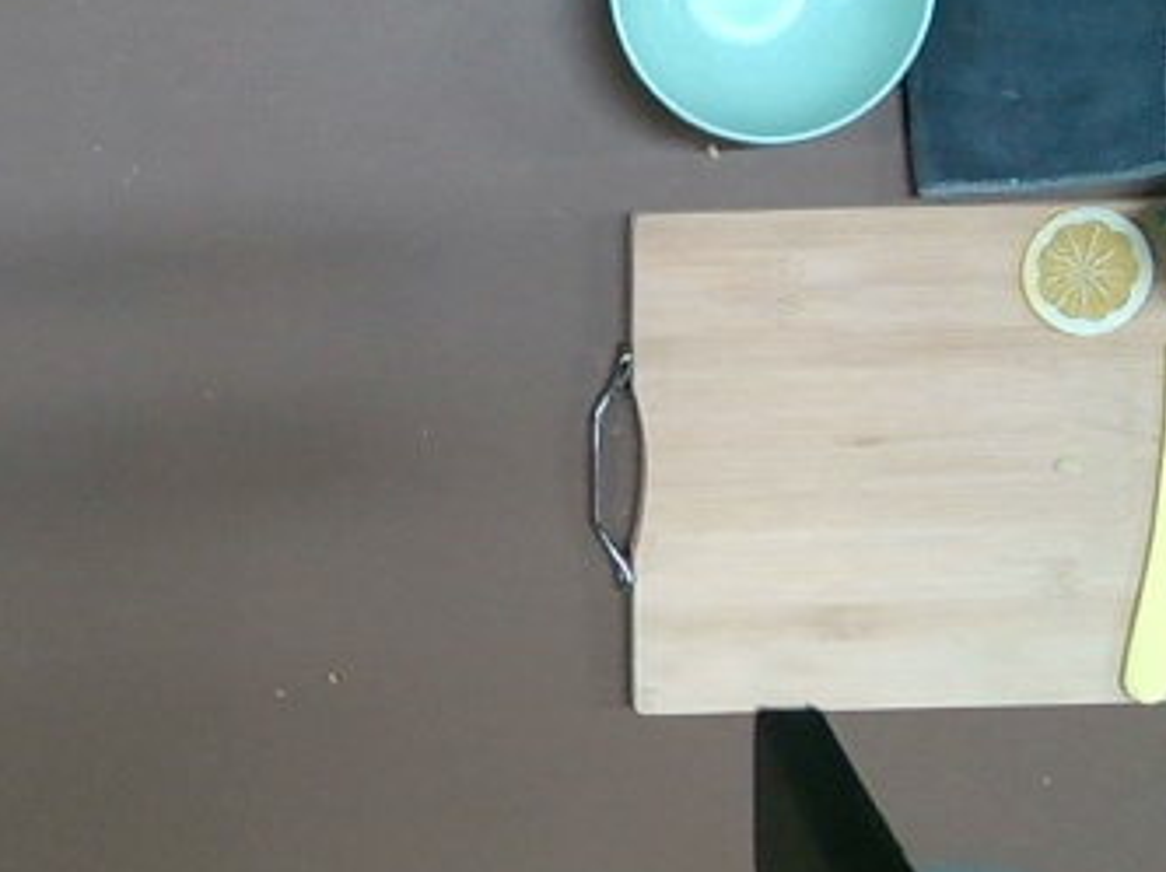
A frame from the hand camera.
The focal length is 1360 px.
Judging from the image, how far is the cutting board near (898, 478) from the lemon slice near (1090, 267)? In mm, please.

127mm

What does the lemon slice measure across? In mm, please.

57mm

